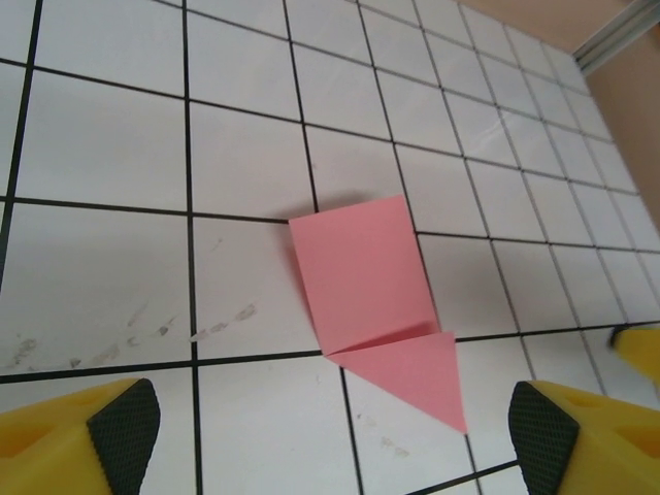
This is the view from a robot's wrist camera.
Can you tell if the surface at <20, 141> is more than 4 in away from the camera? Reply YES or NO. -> YES
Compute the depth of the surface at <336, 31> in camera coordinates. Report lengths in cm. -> 44.0
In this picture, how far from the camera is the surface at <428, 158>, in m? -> 0.427
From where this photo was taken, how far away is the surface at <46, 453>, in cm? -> 6.1
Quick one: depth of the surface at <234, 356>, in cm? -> 25.5
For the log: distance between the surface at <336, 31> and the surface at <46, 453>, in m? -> 0.467
